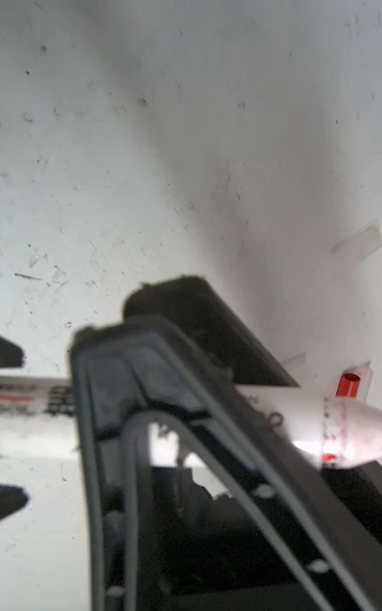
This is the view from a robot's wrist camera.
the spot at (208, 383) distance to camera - 0.066m.
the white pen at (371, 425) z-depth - 0.078m.
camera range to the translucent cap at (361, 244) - 0.337m.
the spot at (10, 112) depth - 0.221m.
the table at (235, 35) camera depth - 0.249m.
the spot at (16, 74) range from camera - 0.218m.
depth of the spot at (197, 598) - 0.083m.
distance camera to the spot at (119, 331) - 0.068m.
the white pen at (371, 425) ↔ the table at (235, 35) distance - 0.224m.
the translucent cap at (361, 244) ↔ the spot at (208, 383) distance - 0.299m.
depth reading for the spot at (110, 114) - 0.237m.
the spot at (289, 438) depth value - 0.076m.
